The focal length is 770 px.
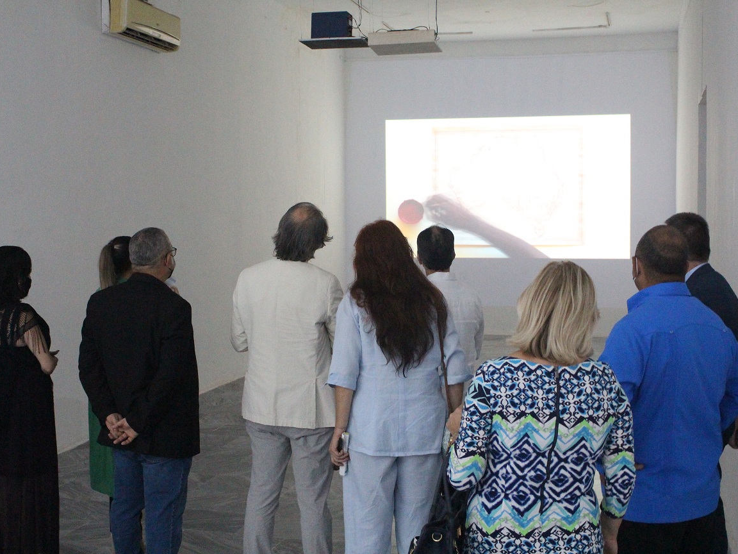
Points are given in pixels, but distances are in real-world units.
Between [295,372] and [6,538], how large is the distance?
1203 millimetres

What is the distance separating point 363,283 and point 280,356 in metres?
0.56

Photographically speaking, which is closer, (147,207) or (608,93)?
(147,207)

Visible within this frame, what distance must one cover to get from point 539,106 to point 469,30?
1.34 m

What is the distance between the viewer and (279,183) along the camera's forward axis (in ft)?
27.2

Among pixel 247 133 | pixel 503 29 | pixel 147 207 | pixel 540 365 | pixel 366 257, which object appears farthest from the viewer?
pixel 503 29

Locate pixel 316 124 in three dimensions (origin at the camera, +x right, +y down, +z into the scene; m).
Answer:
(-0.64, -1.87, 9.43)

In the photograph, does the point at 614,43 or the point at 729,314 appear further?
the point at 614,43

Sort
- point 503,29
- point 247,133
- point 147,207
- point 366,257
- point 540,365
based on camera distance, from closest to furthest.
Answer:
1. point 540,365
2. point 366,257
3. point 147,207
4. point 247,133
5. point 503,29

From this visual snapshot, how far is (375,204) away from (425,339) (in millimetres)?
8361

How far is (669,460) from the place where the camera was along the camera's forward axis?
196cm

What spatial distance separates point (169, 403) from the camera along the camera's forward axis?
2508 mm

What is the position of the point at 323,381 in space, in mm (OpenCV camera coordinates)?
(-156, 354, 2610)

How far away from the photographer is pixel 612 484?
1.72 meters

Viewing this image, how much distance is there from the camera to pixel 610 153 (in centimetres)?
979

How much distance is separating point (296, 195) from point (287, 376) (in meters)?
6.33

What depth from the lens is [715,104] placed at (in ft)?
14.9

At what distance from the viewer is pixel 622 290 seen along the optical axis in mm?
9824

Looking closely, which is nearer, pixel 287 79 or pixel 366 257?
pixel 366 257

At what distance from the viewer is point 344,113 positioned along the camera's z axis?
10419mm

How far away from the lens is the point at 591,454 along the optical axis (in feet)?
5.39

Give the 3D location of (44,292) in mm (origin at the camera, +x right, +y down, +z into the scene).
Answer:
(-1957, 95, 4617)

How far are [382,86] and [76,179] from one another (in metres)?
6.07
